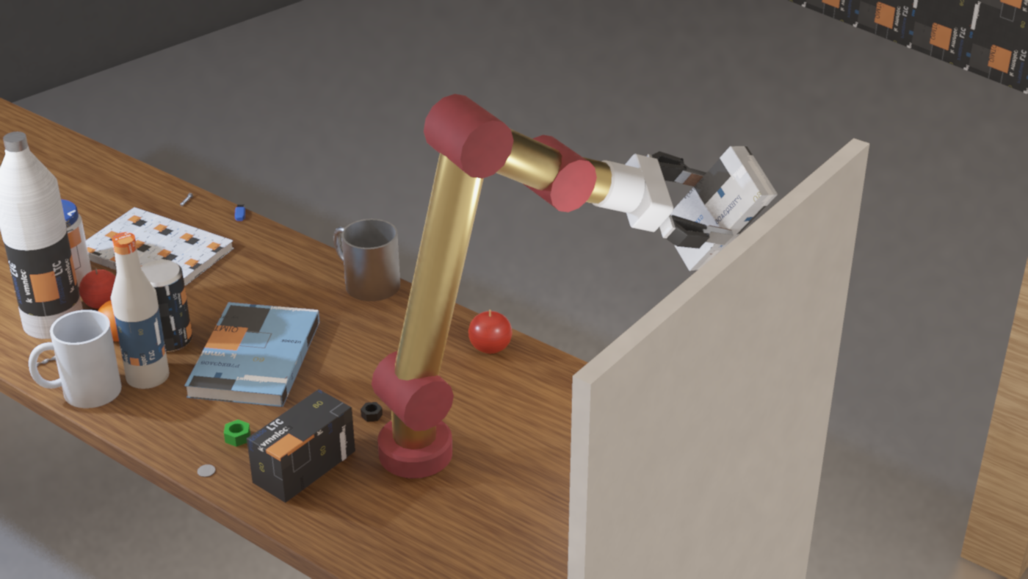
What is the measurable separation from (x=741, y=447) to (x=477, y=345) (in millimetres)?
542

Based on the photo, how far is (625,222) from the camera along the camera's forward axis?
406.9cm

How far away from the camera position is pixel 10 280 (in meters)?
2.382

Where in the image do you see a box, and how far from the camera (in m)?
(725,200), 2.128 m

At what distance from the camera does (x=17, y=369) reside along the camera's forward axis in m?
2.198

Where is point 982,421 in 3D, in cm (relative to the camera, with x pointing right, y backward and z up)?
(102.9, -339.7, -28.9)

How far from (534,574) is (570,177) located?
1.657 feet

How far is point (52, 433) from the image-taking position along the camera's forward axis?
3369 millimetres

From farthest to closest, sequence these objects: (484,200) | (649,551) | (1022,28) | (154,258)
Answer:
(1022,28) > (484,200) > (154,258) > (649,551)

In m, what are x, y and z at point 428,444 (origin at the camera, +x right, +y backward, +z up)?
(-0.111, -2.006, -0.201)

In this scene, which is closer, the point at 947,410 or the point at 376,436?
the point at 376,436

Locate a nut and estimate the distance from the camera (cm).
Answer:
(236, 433), 208.2 cm

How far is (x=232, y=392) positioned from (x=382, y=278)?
30.9cm

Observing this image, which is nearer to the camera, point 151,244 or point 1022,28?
point 151,244

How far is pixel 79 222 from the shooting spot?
2323mm

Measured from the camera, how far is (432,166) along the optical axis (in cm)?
430.9

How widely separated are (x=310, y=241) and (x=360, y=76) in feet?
7.765

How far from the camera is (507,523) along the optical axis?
1938mm

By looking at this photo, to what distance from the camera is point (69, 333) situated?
213.5 centimetres
